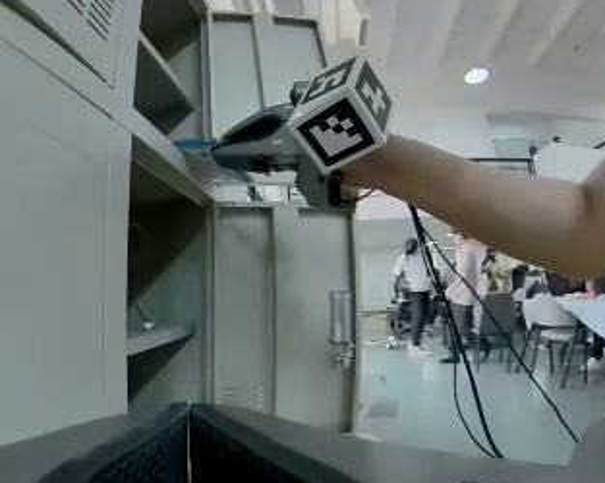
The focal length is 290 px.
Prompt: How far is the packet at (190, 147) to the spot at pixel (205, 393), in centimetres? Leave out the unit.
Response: 40.5

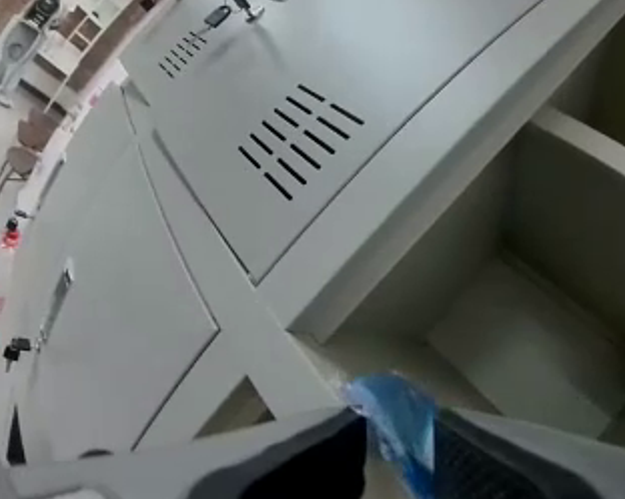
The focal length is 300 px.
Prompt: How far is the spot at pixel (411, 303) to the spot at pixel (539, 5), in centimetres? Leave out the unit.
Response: 28.4

